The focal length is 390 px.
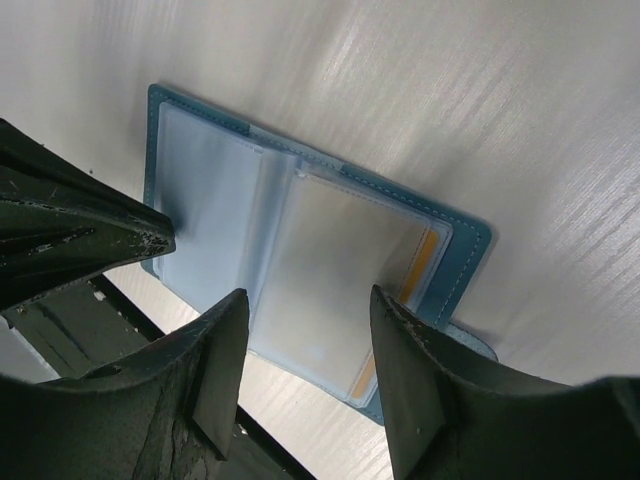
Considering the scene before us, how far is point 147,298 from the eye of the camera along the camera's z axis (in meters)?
0.24

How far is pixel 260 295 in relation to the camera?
181mm

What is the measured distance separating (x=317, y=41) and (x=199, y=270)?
0.12 m

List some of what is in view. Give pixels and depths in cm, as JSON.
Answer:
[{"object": "orange credit card", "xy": [418, 267], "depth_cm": 14.4}]

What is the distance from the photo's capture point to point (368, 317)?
160 millimetres

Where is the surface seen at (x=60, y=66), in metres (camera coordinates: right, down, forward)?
(-0.140, -0.096, 0.209)

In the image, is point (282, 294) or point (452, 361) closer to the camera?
point (452, 361)

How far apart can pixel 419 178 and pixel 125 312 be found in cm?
21.0

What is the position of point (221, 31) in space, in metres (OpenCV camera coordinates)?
(-0.039, -0.085, 0.156)

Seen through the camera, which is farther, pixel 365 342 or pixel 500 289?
pixel 365 342

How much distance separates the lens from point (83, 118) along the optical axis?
0.21m

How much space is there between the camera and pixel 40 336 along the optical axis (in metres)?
0.31

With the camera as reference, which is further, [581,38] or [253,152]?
[253,152]

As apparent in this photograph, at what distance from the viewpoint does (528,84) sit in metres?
0.11

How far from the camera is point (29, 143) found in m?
0.15

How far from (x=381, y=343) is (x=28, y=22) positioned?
9.78 inches

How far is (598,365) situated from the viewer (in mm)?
126

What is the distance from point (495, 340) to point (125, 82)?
0.20 meters
